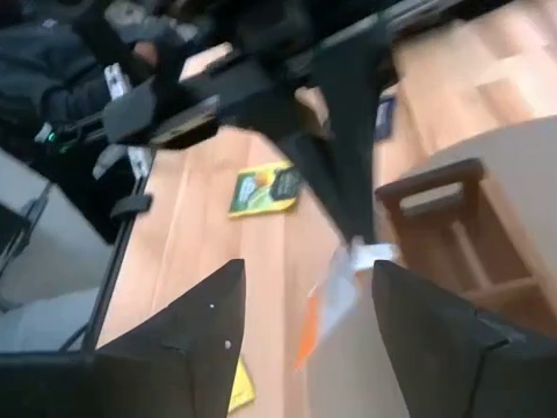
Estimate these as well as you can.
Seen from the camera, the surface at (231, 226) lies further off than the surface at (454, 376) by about 0.32 meters.
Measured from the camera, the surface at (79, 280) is 1.69 meters away.
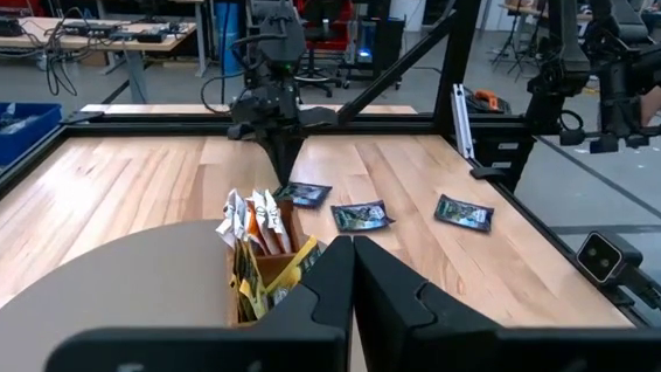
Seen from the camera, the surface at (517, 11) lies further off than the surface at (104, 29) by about 2.88 meters.
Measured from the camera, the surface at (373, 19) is 3.68 meters away.
